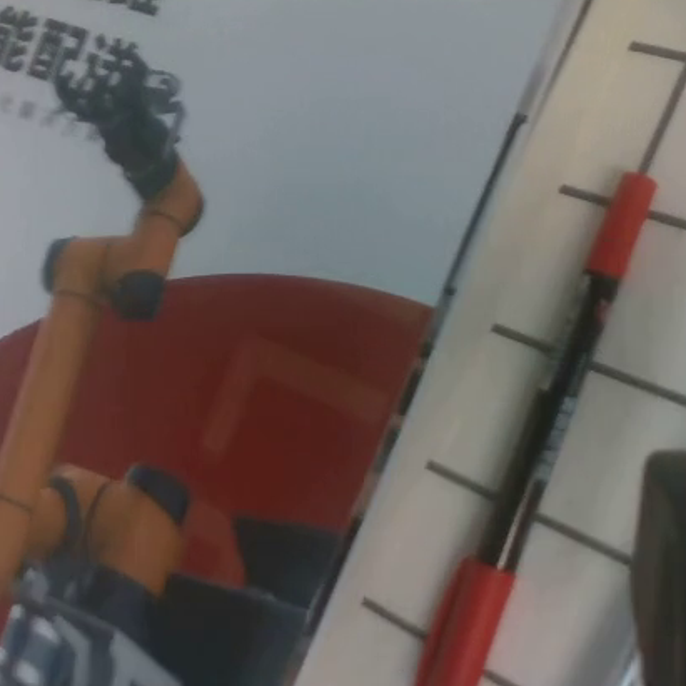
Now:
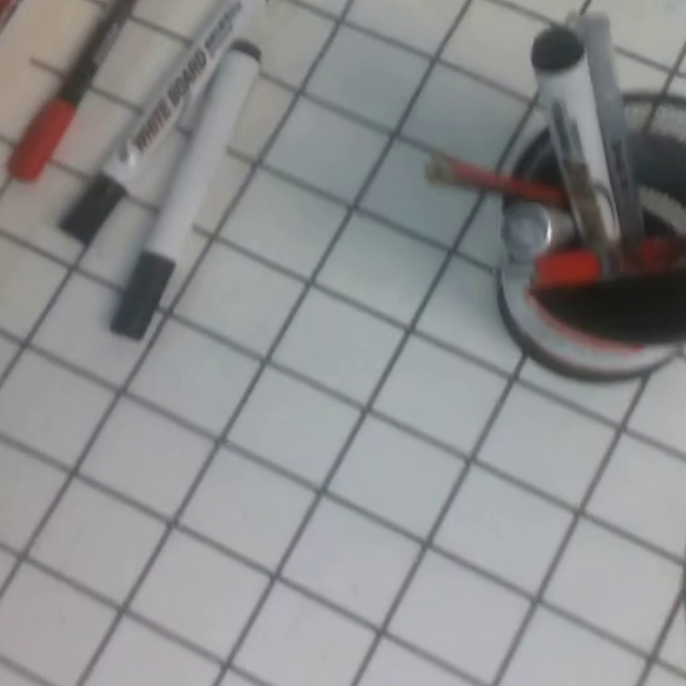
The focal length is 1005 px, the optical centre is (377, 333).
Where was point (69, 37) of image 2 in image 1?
[487, 417]
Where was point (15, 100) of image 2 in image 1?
[414, 542]
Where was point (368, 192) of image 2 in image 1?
out of view
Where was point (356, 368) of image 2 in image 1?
out of view
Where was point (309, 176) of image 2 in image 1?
out of view
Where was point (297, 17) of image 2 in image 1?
out of view
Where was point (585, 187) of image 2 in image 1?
out of view
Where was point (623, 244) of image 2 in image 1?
out of view
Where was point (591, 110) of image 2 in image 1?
out of view
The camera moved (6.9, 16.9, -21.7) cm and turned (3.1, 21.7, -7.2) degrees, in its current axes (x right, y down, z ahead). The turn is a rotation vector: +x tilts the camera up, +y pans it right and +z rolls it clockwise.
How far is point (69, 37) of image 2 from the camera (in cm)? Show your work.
Match in image 1: (487, 417)
Lens distortion: small
Without the rotation = (487, 417) rotated by (-3.1, -21.7, 7.2) degrees = (84, 465)
Disparity in y = 465 - 37 = 428 px
Pixels from centre = 465 - 333 = 132 px
Depth = (focal length * move down - pixels from centre * move ahead) / disparity = (1005 * 16.9 - 132 * (-21.7)) / 428 = (16984.5 - (-2864.4)) / 428 = 19848.9 / 428 = 46.4 cm
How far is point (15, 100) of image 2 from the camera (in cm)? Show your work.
Match in image 1: (414, 542)
Lens distortion: small
Without the rotation = (414, 542) rotated by (-3.1, -21.7, 7.2) degrees = (-15, 594)
Disparity in y = 594 - 100 = 494 px
Pixels from centre = 594 - 333 = 261 px
Depth = (focal length * move down - pixels from centre * move ahead) / disparity = (1005 * 16.9 - 261 * (-21.7)) / 494 = (16984.5 - (-5663.7)) / 494 = 22648.2 / 494 = 45.8 cm
